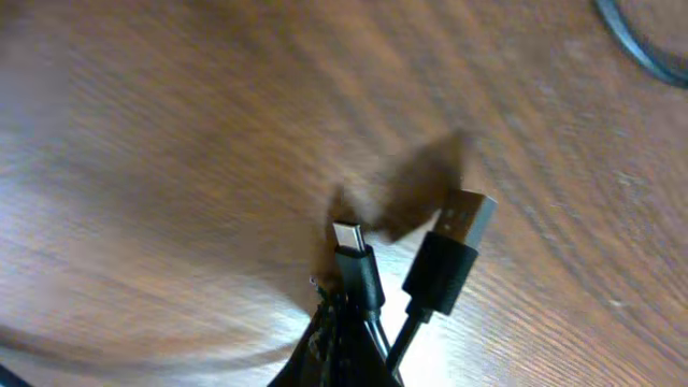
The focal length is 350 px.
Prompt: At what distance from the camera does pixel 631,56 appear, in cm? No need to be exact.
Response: Estimated at 9 cm.

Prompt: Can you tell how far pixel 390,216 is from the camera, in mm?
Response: Depth: 89 mm.

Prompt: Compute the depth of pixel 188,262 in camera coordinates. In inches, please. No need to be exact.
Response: Its depth is about 3 in.

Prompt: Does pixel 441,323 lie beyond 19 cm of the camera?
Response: No

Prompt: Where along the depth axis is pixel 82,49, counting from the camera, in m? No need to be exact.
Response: I'd estimate 0.06 m.

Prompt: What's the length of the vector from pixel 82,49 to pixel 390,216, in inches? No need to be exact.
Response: ~3 in

